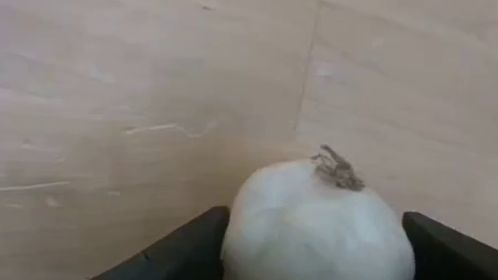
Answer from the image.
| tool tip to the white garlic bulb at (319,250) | 1.1 in |
